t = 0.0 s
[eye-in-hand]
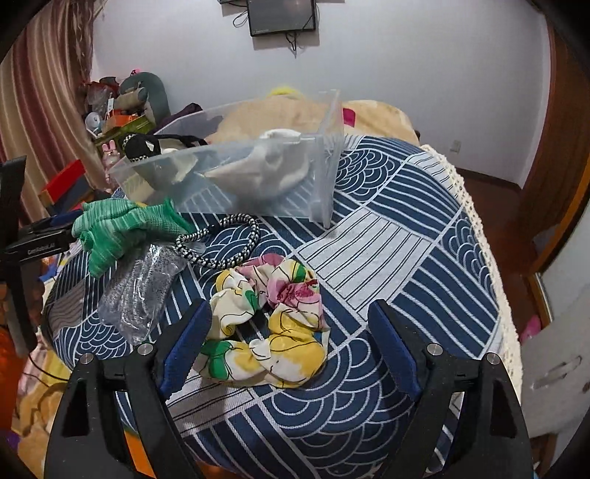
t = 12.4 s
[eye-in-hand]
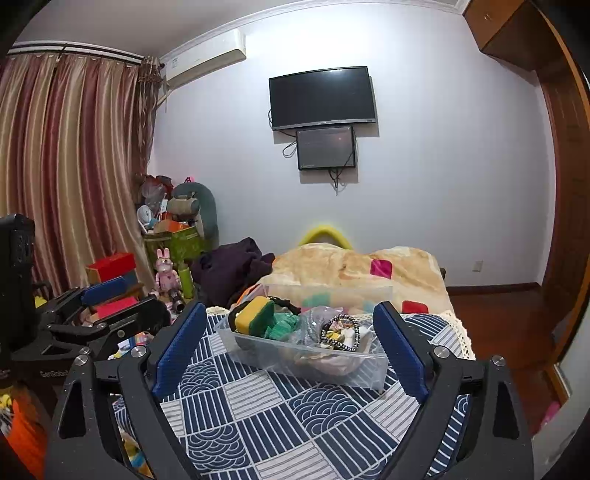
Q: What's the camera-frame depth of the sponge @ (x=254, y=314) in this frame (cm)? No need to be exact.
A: 31 centimeters.
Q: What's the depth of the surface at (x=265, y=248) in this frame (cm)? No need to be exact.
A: Its depth is about 186 centimeters.
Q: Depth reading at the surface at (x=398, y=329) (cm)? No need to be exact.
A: Depth: 8 centimeters.
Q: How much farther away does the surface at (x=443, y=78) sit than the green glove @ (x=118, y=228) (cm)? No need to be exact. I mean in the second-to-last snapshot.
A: 79 centimeters.
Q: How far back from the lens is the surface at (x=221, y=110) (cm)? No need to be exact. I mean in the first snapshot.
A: 28 centimeters.
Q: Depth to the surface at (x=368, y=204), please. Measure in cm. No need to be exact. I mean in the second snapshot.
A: Looks like 152 centimeters.
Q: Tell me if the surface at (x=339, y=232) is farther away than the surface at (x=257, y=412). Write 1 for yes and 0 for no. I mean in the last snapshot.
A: 1
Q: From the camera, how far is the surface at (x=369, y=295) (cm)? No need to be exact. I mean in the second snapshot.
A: Estimated at 38 centimeters.
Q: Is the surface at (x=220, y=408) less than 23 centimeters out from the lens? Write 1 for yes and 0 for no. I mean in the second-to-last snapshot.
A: 1
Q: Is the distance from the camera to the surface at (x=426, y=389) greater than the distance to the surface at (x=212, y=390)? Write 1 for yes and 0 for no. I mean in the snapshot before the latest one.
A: 0
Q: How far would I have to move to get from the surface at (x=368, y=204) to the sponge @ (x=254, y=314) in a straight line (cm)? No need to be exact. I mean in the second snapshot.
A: Roughly 141 centimeters.
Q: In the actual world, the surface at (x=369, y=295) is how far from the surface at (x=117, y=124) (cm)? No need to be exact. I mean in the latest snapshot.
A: My estimate is 221 centimeters.
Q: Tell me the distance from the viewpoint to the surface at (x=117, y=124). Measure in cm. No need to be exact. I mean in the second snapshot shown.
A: Estimated at 136 centimeters.
